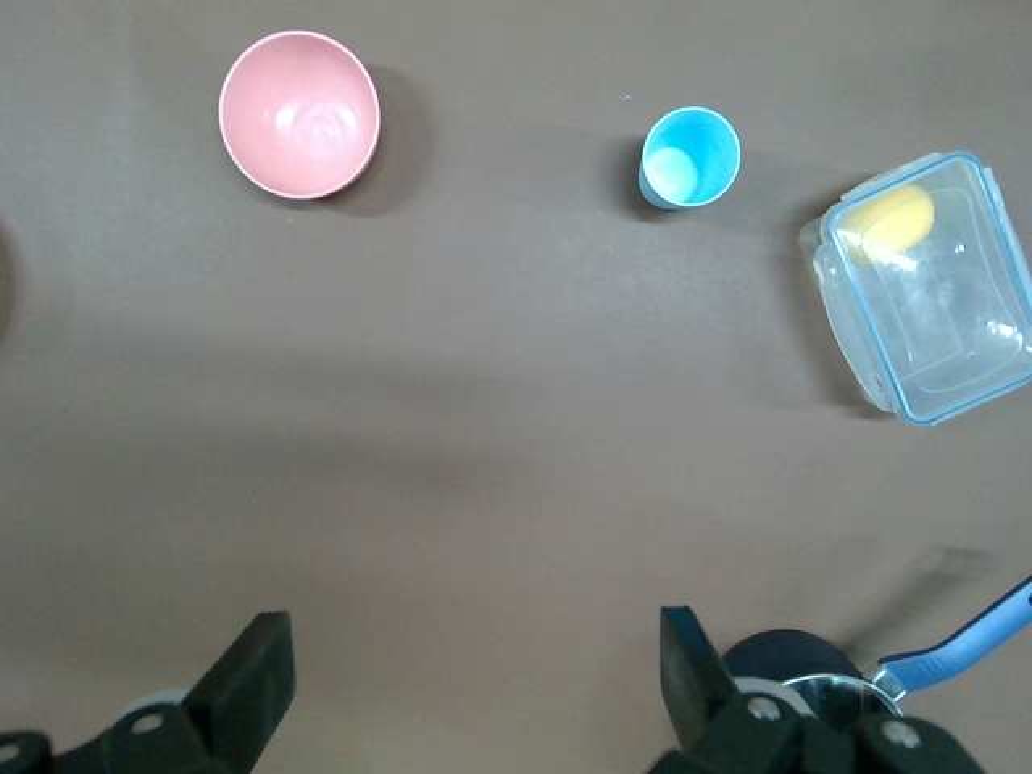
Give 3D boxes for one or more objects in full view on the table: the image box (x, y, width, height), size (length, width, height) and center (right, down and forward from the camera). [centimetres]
pink bowl: [219, 31, 162, 167], [13.1, 12.9, 4.2], [-18.6, -23.6, 55.0] cm
blue cup: [639, 106, 101, 104], [8.1, 7.6, 6.8], [13.9, -19.2, 53.4] cm

